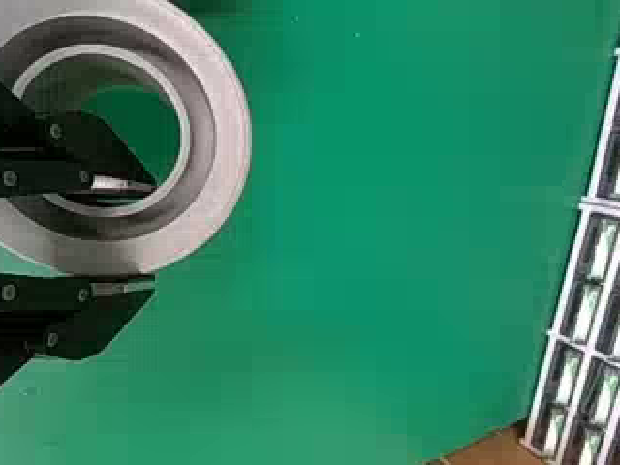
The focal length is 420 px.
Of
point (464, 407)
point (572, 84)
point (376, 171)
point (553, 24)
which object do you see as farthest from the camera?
point (464, 407)

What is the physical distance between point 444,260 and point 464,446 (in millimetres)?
250

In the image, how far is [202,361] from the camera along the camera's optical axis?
283 millimetres

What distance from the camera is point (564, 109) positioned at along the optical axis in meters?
0.414

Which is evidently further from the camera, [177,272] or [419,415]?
[419,415]

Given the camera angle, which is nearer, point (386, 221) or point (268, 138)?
point (268, 138)

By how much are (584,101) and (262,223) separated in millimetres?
374

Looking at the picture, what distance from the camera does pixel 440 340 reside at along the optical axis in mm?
402

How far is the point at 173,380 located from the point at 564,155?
1.417ft

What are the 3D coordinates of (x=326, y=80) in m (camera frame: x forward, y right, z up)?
(0.280, 0.011, 0.102)

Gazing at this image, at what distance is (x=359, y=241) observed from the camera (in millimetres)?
325

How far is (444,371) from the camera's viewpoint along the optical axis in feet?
1.367

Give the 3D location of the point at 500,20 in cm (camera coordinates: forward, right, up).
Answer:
(34.4, 16.0, 17.8)

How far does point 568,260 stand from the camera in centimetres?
48.3

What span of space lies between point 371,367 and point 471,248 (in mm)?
147

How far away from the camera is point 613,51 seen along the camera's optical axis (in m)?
0.431

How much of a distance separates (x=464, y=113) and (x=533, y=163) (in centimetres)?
11.8

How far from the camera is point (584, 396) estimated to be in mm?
469

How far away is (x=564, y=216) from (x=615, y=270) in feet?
0.253

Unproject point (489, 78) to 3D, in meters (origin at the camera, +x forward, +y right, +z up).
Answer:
(0.353, 0.154, 0.132)

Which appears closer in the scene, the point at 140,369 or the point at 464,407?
the point at 140,369

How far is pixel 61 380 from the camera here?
242 millimetres

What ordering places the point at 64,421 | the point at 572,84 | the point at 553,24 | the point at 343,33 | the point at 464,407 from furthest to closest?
the point at 464,407 → the point at 572,84 → the point at 553,24 → the point at 343,33 → the point at 64,421
